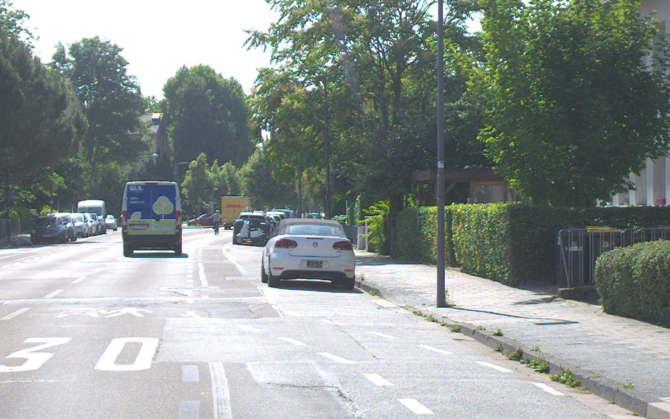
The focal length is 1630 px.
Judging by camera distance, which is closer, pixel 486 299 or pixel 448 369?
pixel 448 369

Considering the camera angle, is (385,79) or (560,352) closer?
(560,352)

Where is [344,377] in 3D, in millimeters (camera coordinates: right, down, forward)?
(90, 1608, 15651)

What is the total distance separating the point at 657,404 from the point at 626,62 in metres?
17.7

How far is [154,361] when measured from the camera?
17233 mm

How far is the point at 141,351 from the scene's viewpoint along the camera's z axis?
18.6m

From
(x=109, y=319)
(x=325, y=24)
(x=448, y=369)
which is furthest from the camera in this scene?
(x=325, y=24)

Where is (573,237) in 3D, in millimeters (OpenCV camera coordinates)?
(4297, 503, 29233)

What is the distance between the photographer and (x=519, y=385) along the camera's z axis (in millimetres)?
15429

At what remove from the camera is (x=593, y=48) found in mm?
30569

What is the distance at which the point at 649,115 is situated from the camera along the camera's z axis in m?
30.1

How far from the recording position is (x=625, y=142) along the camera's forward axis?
3018 cm

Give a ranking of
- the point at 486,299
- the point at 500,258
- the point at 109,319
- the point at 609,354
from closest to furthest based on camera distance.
the point at 609,354
the point at 109,319
the point at 486,299
the point at 500,258

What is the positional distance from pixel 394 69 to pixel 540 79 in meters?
23.1

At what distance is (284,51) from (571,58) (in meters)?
25.2

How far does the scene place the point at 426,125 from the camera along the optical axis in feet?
162

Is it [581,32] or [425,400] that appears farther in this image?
[581,32]

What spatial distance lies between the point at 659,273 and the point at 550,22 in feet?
38.2

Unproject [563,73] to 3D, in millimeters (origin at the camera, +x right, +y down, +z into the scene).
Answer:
(4272, -2526, 30392)

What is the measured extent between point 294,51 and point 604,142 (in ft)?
83.1

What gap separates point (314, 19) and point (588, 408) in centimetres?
3884

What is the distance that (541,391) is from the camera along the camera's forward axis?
14898mm

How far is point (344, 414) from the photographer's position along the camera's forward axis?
42.8 feet
